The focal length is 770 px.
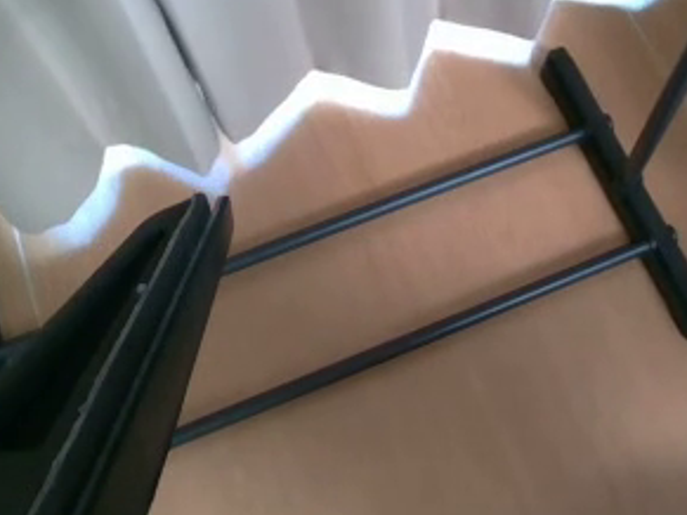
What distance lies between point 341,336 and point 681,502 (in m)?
0.41

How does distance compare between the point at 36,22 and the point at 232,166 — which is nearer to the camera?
the point at 36,22

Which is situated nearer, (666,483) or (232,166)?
(666,483)

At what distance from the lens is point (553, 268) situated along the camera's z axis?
0.89m

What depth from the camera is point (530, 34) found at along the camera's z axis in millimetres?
974

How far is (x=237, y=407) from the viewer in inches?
33.69

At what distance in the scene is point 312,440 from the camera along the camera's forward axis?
84.7 centimetres

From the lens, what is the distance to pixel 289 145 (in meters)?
0.99

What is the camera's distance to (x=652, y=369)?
2.723ft

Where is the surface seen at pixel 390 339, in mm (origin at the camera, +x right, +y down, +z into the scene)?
(56, 92, 879)

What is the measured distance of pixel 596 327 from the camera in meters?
0.86

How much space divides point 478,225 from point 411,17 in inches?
10.15

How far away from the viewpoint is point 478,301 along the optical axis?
0.89 meters

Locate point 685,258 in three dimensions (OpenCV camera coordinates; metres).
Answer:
(0.409, 0.001, 0.874)

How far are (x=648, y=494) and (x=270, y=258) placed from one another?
49.9 cm

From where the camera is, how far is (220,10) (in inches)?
30.57

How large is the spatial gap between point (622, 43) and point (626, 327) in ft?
1.33

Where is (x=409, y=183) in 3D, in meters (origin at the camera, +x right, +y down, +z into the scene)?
(0.085, -0.093, 0.956)

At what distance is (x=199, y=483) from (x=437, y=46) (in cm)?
61.7

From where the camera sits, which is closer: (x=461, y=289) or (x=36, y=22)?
(x=36, y=22)

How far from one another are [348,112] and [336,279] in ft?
0.76
